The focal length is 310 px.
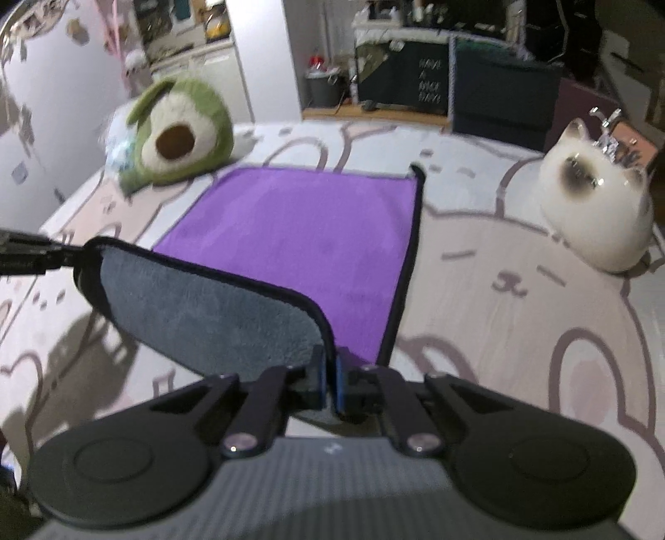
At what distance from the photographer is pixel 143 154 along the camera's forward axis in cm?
40.5

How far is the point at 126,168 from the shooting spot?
42.2 cm

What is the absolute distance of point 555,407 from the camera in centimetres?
17.3

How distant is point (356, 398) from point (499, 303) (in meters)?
0.206

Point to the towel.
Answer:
[299,232]

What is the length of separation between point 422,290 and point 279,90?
86.09 inches

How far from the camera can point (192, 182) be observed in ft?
1.444

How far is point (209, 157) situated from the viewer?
17.03 inches

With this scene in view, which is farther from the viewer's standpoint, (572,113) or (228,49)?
(228,49)

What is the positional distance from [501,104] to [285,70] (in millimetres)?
1545

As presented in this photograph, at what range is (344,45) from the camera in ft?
6.091

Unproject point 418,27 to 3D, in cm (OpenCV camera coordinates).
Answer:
(51.9, -153.4, 133.3)

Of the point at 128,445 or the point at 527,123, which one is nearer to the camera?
the point at 128,445

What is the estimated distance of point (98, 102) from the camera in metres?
0.727

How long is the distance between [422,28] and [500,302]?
191.0cm

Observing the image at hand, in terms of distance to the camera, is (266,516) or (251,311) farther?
(251,311)

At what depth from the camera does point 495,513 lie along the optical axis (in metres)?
0.033

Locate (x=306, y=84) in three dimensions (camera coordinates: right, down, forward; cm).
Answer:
(-18.5, -143.9, 190.8)
